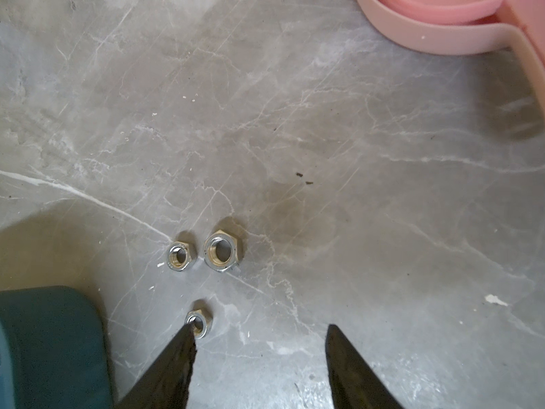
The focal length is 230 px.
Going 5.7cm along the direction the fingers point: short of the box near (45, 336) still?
No.

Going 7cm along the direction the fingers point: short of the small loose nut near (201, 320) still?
No.

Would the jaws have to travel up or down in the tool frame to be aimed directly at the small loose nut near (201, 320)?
Down.

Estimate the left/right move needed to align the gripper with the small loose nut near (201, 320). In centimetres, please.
Left by 3.7cm.

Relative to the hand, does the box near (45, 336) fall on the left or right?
Left.

